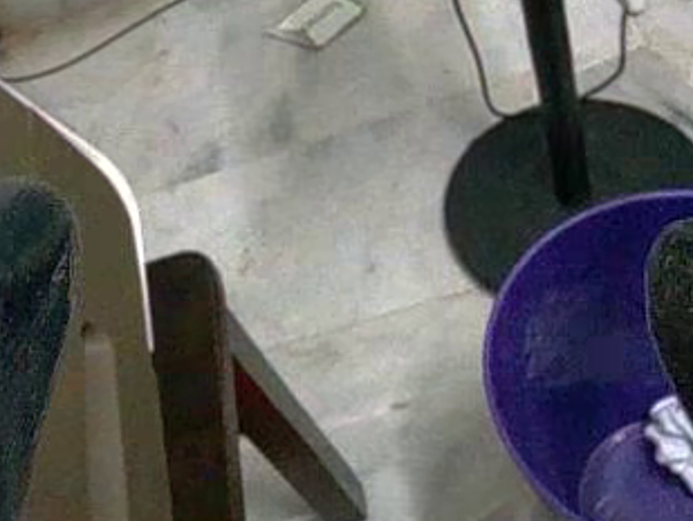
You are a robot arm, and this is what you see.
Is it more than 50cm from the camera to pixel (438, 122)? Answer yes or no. Yes.
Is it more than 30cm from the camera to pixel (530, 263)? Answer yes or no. Yes.
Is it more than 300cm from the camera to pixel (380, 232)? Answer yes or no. No.
